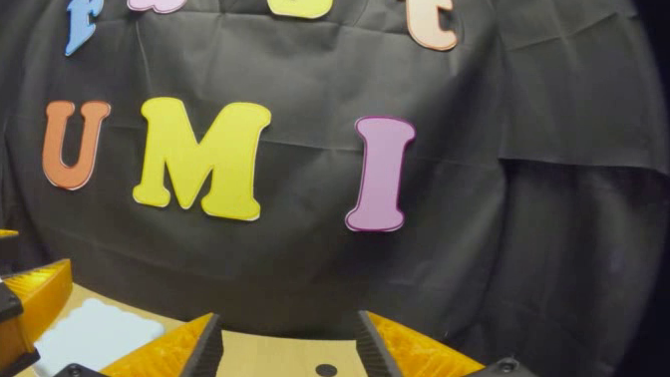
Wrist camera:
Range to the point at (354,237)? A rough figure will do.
~34 in
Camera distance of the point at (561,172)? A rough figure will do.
~31 in
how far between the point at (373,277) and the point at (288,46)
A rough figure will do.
~30 in
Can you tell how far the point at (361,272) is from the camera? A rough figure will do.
~35 in
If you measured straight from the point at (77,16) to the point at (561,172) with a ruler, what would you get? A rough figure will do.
~66 in
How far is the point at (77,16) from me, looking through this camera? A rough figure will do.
~29 in
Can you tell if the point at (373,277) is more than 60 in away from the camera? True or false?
False
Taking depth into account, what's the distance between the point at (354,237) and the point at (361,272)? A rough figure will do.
~5 in
